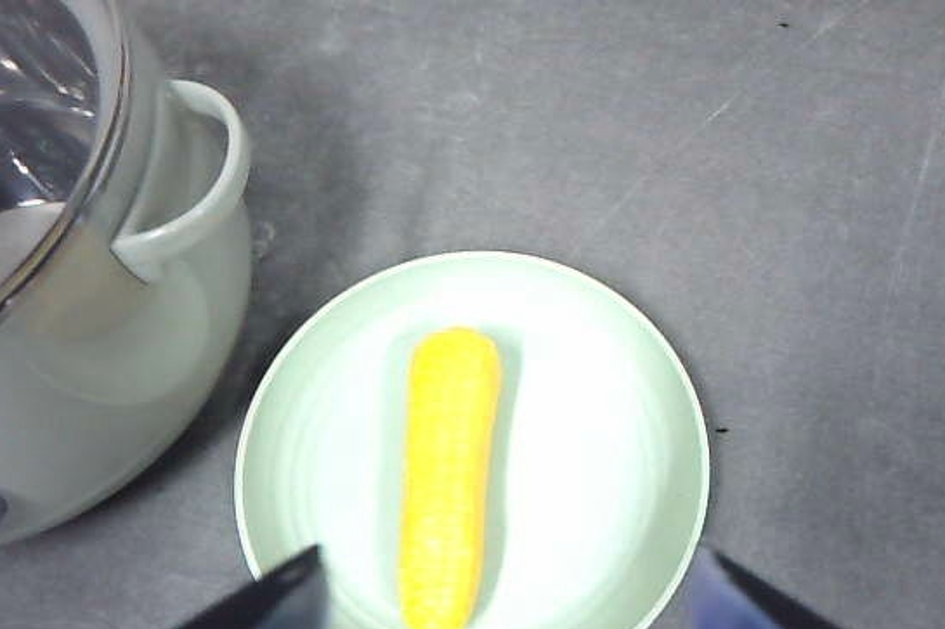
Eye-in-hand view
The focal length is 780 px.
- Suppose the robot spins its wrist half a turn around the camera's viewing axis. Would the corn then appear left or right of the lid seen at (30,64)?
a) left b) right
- a) left
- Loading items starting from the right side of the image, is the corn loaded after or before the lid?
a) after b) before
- b) before
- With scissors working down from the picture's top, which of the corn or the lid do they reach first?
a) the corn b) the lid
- b) the lid
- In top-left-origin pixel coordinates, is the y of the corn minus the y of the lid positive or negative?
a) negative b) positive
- b) positive
